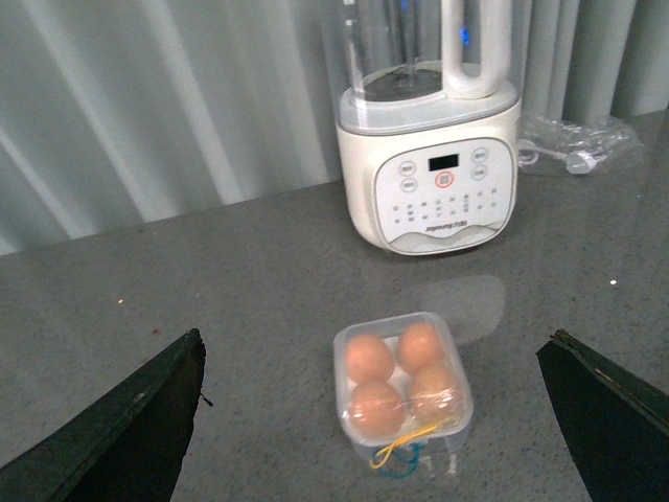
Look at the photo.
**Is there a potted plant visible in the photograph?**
No, there is no potted plant visible in the photograph.

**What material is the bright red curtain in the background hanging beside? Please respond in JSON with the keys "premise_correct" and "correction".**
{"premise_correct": false, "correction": "The curtain in the background is pale grey or white, not bright red."}

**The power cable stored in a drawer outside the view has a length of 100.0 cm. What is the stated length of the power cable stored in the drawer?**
The stated length of the power cable is 100.0 cm.

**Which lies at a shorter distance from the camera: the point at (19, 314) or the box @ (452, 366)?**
The box @ (452, 366).

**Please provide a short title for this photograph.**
Kitchen Appliance and Plastic Container on Dark Surface

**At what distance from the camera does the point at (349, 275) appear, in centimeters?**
51.2 cm.

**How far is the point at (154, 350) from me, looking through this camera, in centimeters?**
47.1 cm.

